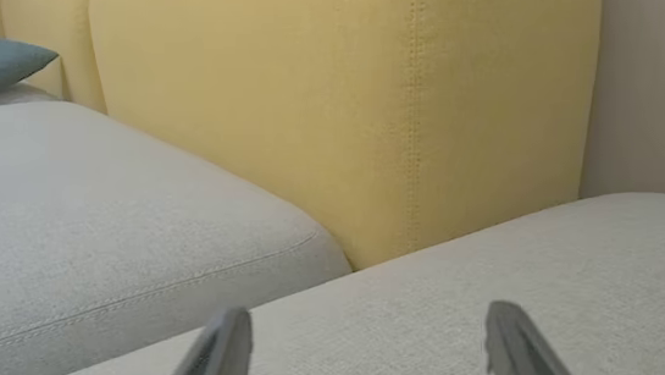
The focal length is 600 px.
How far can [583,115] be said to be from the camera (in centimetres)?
71.9

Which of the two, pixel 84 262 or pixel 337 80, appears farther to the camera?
pixel 337 80

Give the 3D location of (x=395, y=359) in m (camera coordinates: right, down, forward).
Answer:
(0.034, 0.092, 0.308)

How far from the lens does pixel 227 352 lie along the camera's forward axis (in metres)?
0.088

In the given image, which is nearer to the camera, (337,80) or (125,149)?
(337,80)

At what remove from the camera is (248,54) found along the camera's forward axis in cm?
80.6

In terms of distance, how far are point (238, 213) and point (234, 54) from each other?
0.292 metres

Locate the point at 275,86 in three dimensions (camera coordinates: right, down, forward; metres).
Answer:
(-0.069, -0.122, 0.761)

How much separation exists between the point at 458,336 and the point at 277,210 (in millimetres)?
365

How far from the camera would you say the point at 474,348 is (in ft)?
1.019

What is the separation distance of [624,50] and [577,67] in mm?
73

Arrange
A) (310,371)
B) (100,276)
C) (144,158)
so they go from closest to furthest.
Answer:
(310,371)
(100,276)
(144,158)

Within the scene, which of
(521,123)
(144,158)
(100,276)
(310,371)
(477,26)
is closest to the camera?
(310,371)

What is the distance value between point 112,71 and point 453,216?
98.3 centimetres

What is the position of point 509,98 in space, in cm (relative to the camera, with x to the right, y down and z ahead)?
(18.4, -9.2, 62.6)

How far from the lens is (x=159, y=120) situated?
1163 mm

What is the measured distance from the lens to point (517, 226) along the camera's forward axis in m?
0.530

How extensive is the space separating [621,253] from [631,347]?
140 mm

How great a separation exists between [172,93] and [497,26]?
0.640 meters

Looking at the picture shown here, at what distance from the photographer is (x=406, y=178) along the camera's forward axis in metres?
0.614

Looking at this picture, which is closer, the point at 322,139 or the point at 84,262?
the point at 84,262

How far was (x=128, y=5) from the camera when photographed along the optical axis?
1192 mm

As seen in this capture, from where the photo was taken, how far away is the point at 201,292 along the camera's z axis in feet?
1.764
